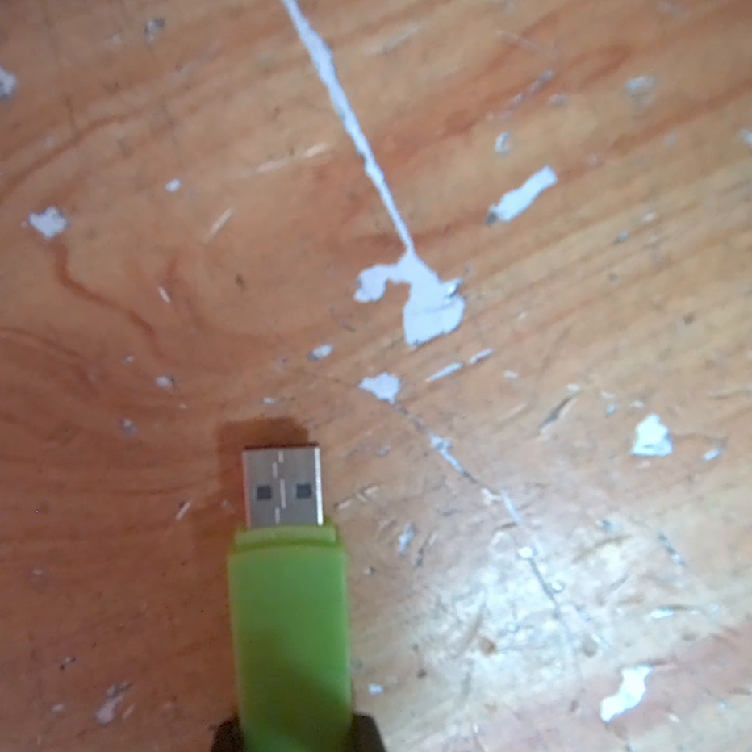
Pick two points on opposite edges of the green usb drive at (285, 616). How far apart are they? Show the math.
Physical span ≈ 1.8 cm
Endpoints: (232, 619), (348, 614)
Span in pixels = sqrt((348 - 232)^2 + (619 - 614)^2) = 116 px
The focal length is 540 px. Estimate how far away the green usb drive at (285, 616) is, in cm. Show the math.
Distance = focal length * physical span / span in pixels = 540 * 1.8 / 116 = 8.4 cm
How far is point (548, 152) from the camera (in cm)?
7.8
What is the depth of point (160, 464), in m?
0.085
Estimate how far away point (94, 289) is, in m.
0.079
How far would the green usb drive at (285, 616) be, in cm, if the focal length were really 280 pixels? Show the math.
Distance = focal length * physical span / span in pixels = 280 * 1.8 / 116 = 4.3 cm
